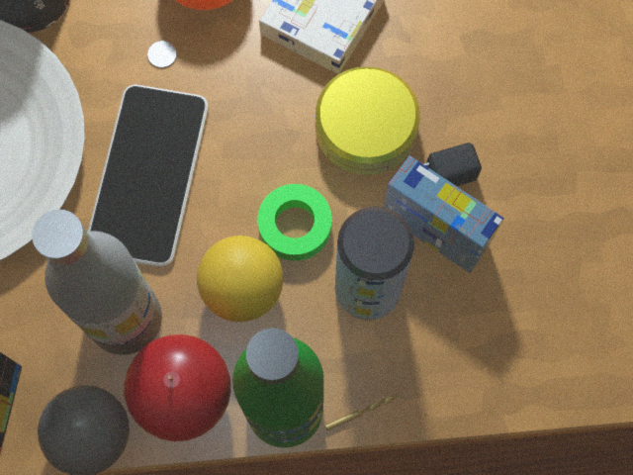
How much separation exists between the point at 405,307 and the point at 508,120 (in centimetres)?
18.5

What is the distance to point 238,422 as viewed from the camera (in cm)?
84.3

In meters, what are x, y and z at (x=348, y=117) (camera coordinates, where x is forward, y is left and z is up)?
(0.878, -0.026, 0.097)

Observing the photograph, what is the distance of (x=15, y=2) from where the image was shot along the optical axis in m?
0.89

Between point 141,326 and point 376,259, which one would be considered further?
point 141,326

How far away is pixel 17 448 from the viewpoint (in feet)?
2.75

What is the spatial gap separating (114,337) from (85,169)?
0.17 meters

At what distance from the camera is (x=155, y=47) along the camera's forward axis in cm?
93.3

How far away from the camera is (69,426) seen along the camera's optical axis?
777 millimetres

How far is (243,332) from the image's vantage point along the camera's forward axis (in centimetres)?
86.4

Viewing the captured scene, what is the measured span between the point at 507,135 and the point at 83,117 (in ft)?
1.15

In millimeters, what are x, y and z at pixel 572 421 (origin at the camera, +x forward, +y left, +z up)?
(843, -198, -142)

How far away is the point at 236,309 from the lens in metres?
0.82

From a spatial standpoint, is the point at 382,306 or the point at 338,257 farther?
the point at 382,306

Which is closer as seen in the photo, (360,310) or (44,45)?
(360,310)

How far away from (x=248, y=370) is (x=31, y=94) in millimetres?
367

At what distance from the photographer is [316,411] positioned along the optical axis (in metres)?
0.73
